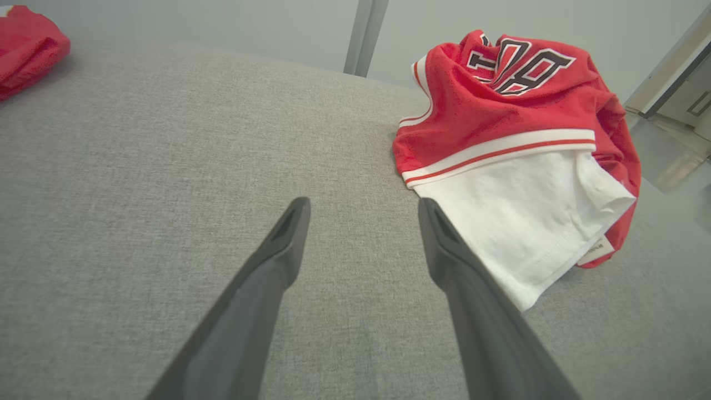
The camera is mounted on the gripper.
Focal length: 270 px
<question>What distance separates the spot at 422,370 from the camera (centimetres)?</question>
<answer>14.9 cm</answer>
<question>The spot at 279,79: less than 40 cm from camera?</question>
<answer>Yes</answer>
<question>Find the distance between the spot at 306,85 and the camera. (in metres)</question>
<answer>0.334 m</answer>
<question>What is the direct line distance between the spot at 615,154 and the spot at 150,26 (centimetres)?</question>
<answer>84.3 cm</answer>
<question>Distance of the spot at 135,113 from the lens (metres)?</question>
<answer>0.215 m</answer>
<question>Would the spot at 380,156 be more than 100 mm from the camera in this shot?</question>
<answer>Yes</answer>
